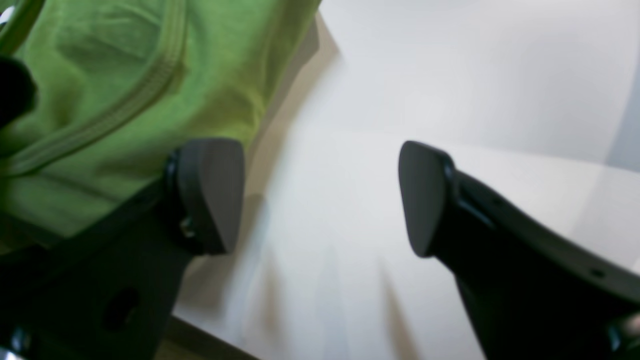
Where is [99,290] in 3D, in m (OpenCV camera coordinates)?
(-0.044, 0.022, 0.054)

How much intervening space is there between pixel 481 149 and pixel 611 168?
0.438ft

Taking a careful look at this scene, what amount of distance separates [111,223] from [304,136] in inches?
5.28

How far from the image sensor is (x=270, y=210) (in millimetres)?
182

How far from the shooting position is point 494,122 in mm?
212

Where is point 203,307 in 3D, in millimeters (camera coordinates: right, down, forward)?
(-75, 81, 175)

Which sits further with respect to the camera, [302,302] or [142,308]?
[302,302]

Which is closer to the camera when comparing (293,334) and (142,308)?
(142,308)

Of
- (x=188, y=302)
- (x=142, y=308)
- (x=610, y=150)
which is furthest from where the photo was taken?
(x=610, y=150)

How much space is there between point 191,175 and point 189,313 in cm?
14.2

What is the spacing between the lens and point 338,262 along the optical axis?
19.1 centimetres

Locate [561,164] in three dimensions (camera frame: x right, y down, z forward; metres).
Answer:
(0.199, -0.013, 0.225)

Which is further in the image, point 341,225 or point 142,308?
point 341,225

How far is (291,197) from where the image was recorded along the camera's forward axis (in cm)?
18.4

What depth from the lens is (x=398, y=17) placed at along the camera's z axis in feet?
0.643

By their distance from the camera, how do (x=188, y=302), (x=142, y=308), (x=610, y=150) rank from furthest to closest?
(x=610, y=150), (x=188, y=302), (x=142, y=308)

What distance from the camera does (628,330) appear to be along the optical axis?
0.040m

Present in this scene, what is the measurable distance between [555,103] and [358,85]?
0.170 meters

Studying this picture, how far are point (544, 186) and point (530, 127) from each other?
0.050m

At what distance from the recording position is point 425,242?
0.082m

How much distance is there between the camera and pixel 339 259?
0.191m

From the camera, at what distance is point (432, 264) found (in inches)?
8.08

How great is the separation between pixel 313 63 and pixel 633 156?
29.5 centimetres
